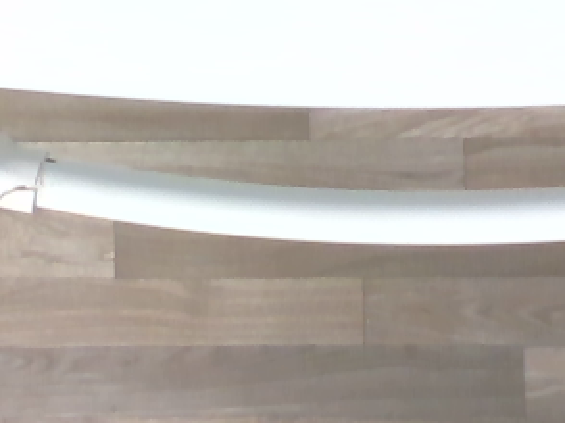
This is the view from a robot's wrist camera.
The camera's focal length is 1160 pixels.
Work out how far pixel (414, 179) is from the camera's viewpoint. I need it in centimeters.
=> Pixel (414, 179) has a depth from the camera of 117.4 centimeters.
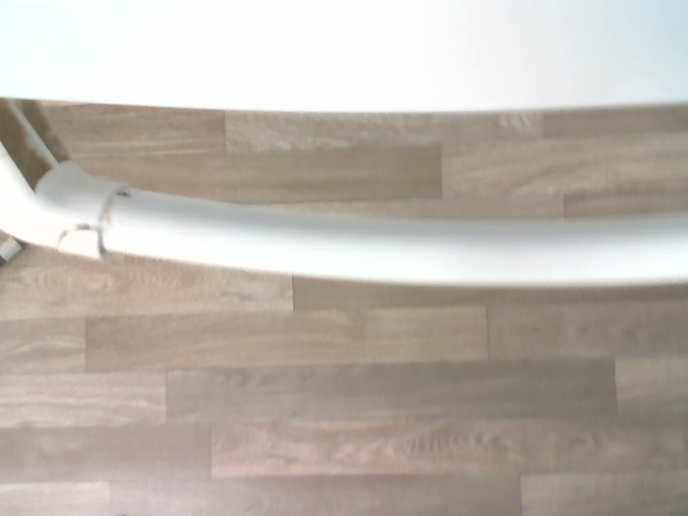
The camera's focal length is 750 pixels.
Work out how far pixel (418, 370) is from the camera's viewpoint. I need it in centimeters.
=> Pixel (418, 370) has a depth from the camera of 95.4 centimeters.
